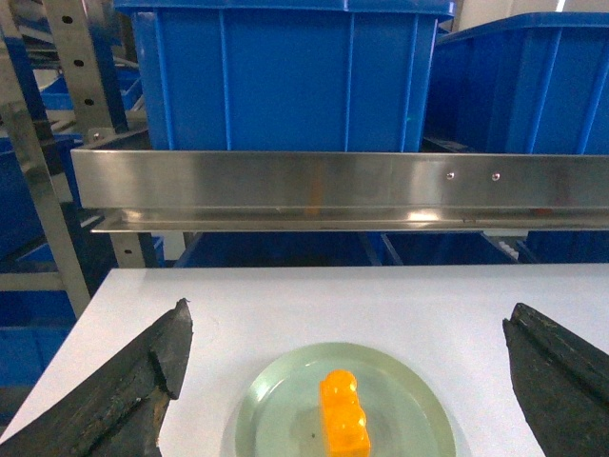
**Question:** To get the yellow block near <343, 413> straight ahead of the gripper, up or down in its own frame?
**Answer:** Down.

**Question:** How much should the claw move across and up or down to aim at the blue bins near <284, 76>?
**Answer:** Left: 3.6 cm and up: 0.9 cm.

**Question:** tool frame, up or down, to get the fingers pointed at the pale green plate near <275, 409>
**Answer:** Down.

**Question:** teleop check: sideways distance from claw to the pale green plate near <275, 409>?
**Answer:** Left: 4.1 cm.

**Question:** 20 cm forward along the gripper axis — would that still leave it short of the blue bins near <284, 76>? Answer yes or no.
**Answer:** Yes.

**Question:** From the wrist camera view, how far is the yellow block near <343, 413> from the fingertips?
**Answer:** 23.1 cm.

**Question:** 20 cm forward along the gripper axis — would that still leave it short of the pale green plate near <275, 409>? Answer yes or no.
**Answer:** No.

